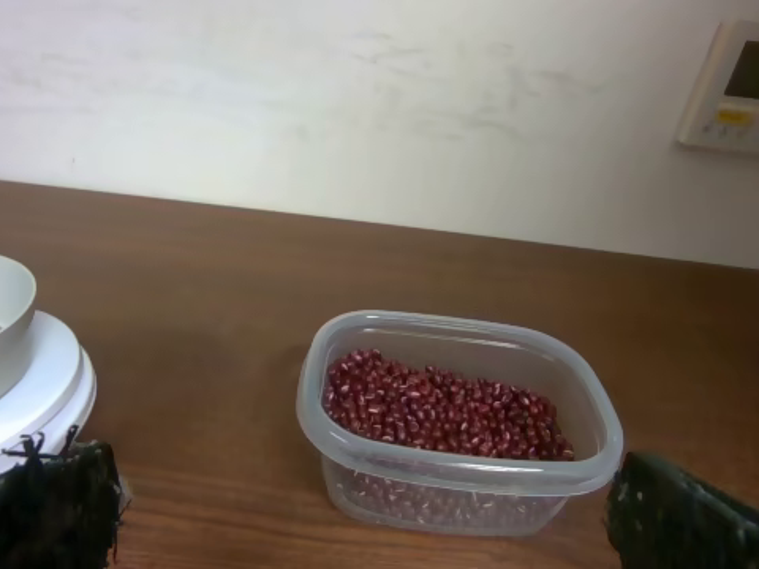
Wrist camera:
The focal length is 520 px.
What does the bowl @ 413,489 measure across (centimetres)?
15.6
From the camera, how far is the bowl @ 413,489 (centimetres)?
24.1
